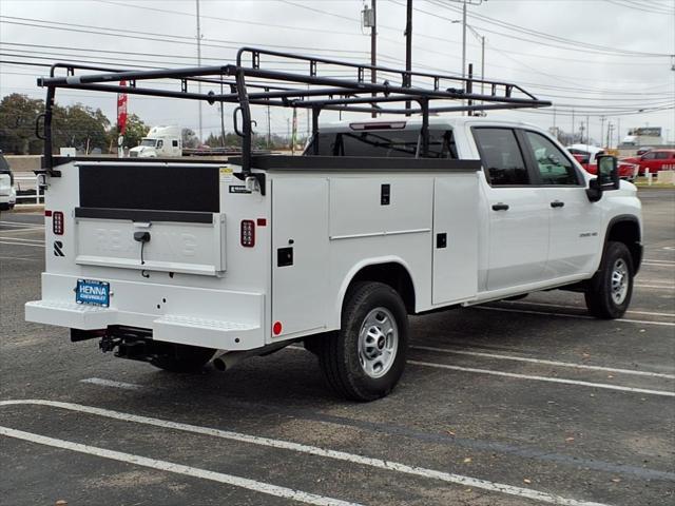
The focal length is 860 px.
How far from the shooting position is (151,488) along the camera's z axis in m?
4.66

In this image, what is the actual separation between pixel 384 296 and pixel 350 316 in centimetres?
40

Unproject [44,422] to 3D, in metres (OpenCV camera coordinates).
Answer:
(-2.00, 1.16, 5.86)

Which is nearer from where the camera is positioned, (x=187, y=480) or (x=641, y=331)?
(x=187, y=480)

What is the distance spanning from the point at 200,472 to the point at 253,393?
1766 mm

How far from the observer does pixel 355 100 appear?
8.13m

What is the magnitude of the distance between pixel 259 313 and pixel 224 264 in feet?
1.31

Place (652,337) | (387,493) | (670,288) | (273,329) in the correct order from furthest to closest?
(670,288)
(652,337)
(273,329)
(387,493)

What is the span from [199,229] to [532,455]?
2.52 meters

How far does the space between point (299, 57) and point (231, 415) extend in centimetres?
258

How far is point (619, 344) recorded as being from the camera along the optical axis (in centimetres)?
845

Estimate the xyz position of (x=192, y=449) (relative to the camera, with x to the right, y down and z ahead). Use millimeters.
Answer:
(-896, 1215, 5297)

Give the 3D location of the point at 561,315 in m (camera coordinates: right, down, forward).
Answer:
(2.62, 0.73, 10.01)

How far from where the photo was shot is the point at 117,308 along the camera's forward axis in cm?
598

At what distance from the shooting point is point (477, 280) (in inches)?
292

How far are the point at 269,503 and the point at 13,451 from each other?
1.84 m

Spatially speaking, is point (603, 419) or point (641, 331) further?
point (641, 331)

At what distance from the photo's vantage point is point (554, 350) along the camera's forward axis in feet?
26.8

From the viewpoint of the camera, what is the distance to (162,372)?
730cm

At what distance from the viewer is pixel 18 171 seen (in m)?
40.1

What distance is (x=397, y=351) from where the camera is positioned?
6492 mm

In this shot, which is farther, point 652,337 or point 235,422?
point 652,337

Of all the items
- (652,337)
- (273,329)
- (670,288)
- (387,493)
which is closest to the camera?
(387,493)
